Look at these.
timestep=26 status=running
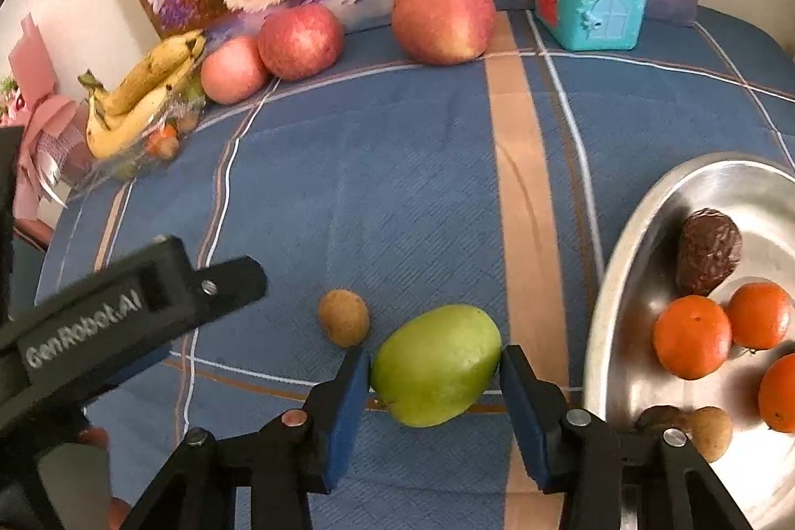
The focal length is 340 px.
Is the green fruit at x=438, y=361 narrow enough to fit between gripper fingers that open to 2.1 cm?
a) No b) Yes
a

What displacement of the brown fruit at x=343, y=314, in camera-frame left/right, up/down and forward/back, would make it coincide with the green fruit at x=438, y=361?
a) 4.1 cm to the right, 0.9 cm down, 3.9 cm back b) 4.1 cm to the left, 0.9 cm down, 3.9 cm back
a

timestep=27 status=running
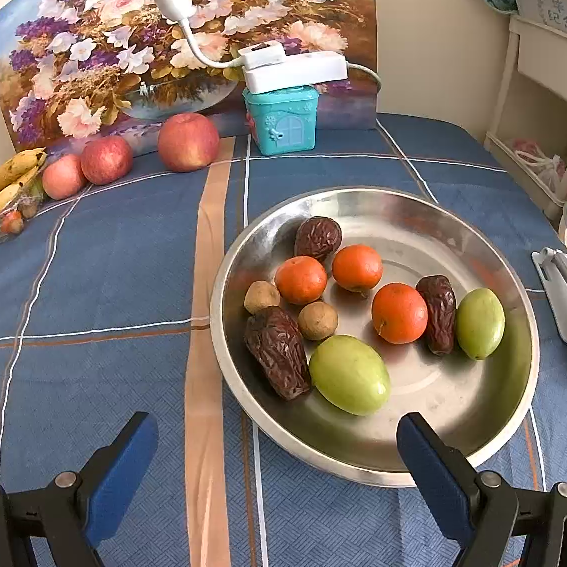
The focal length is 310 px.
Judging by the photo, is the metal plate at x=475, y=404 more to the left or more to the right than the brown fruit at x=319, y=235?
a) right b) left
a

